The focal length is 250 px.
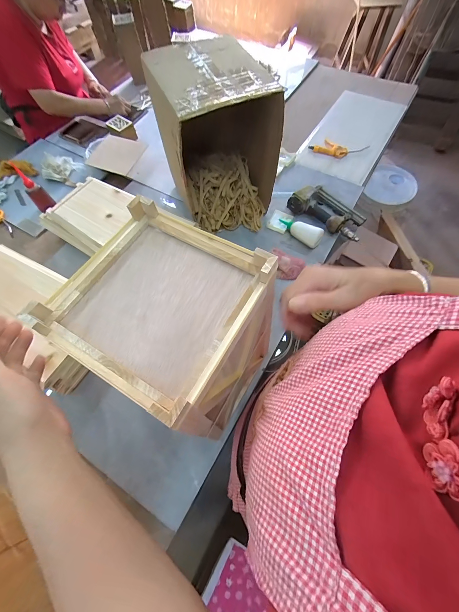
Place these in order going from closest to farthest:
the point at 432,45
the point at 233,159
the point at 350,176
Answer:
the point at 233,159 → the point at 350,176 → the point at 432,45

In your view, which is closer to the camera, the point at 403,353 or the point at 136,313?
the point at 403,353

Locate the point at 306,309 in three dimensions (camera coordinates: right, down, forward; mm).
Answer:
(88, 4, 289)

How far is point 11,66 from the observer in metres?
0.911

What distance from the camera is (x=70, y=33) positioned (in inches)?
73.13

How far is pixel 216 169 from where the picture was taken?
83.7 cm

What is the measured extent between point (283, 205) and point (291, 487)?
35.04 inches

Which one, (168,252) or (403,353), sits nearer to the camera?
(403,353)

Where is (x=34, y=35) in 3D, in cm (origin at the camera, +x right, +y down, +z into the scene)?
(-66.6, -92.2, 86.7)

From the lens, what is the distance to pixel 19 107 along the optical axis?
103.9 centimetres

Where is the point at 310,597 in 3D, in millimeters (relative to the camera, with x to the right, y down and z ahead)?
(42, 150, 131)

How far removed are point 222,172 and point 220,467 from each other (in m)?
1.123

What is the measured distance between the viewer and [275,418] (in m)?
0.222

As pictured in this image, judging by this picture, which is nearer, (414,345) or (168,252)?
(414,345)

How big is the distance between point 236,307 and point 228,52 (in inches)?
28.21

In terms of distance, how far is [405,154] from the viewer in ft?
6.543

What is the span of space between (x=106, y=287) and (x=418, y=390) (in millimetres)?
325

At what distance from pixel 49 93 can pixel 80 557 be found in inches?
52.57

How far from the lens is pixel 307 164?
39.58 inches

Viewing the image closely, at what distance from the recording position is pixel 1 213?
36.39 inches

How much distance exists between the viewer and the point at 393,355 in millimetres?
184

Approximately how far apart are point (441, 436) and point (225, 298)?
229 mm

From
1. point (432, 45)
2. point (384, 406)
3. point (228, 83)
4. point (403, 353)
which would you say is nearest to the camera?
point (384, 406)
